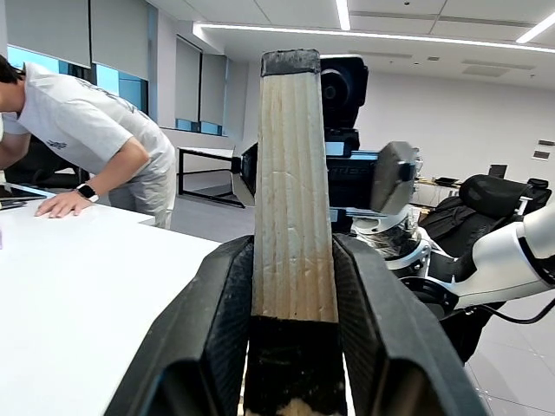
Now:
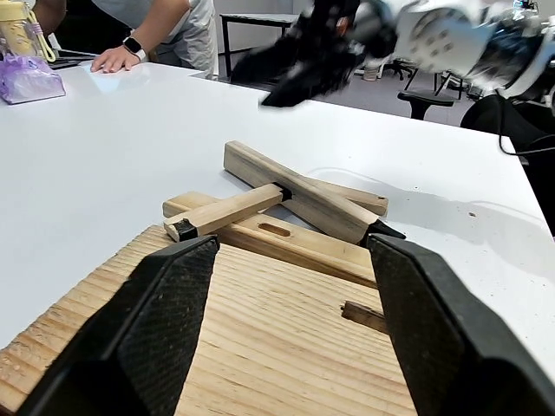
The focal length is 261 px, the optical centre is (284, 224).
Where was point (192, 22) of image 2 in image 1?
[152, 169]
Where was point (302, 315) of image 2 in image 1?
out of view
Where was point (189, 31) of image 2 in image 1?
[147, 176]
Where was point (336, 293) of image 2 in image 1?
out of view
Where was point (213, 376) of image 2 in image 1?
out of view
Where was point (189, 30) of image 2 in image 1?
[147, 176]
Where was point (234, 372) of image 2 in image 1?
out of view
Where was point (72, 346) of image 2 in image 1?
on the gripper
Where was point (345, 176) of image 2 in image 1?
hidden
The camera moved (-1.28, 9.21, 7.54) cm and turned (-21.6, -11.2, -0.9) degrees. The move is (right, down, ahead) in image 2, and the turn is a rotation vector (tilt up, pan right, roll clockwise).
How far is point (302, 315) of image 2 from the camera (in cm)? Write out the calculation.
Same point in image 1: out of view, so can't triangulate
Depth by eye ≈ 17.2 cm
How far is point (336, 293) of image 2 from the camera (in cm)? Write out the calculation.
Same point in image 1: out of view, so can't triangulate
Depth by eye ≈ 18.8 cm
